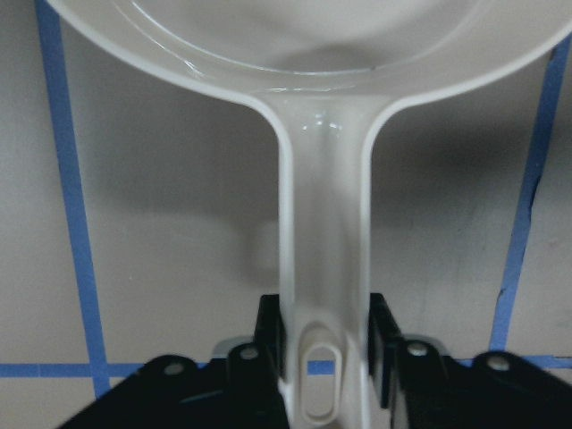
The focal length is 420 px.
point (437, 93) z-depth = 6 inches.
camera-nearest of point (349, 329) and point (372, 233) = Point (349, 329).
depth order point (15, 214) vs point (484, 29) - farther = Point (15, 214).
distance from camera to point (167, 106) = 8 inches.
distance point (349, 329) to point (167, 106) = 5 inches.
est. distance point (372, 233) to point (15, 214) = 7 inches.
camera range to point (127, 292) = 9 inches.
